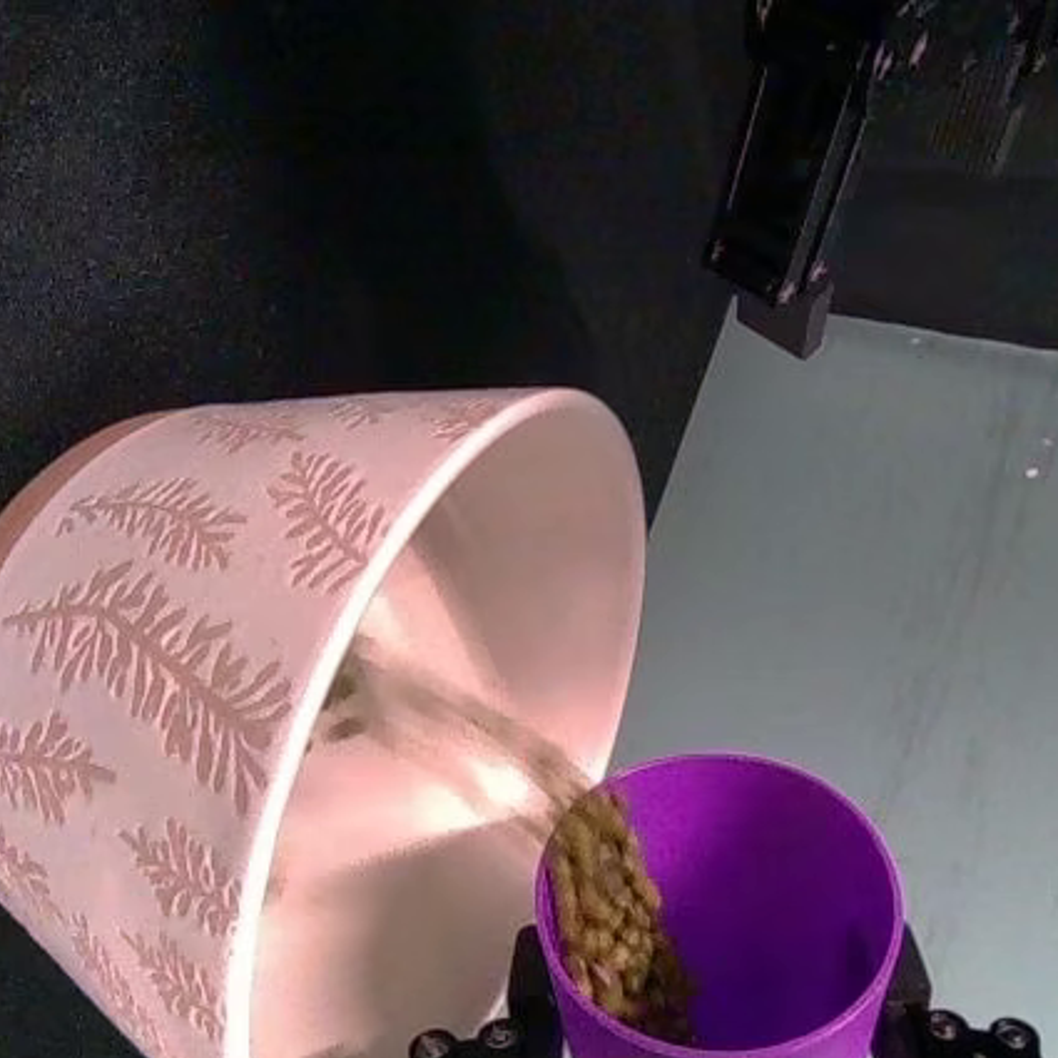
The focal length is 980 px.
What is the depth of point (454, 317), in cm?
26.6
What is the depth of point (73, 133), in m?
0.151
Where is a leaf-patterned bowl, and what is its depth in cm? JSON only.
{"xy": [133, 655], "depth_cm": 12.8}
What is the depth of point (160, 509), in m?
0.141
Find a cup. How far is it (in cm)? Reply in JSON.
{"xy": [728, 959], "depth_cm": 16.8}
